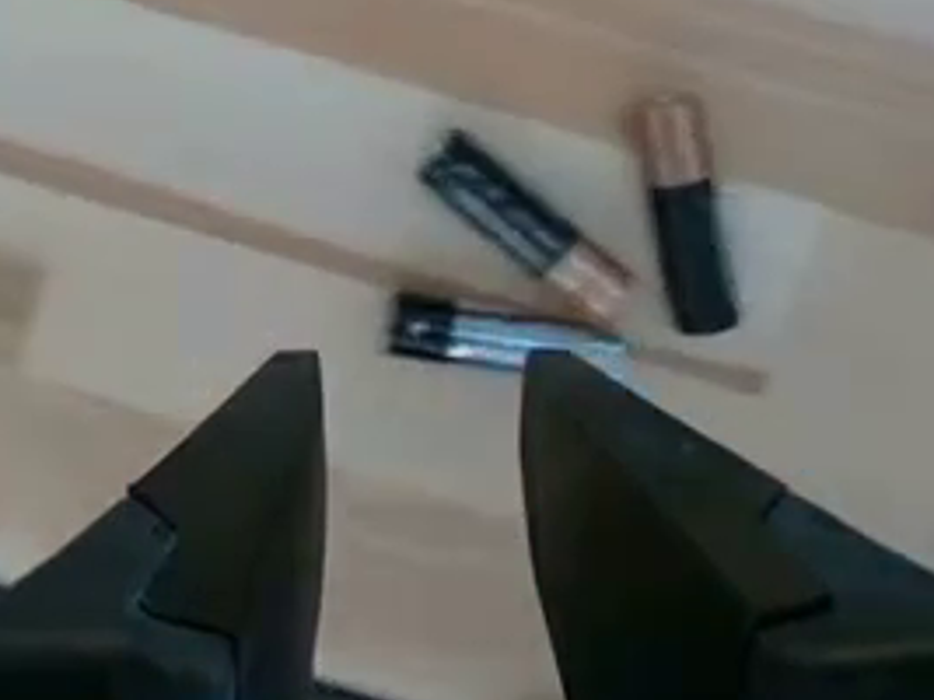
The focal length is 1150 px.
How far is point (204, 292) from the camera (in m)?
0.255
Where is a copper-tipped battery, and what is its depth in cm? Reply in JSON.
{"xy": [666, 117], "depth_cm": 23.5}
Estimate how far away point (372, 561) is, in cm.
26.8
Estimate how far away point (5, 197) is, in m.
0.254
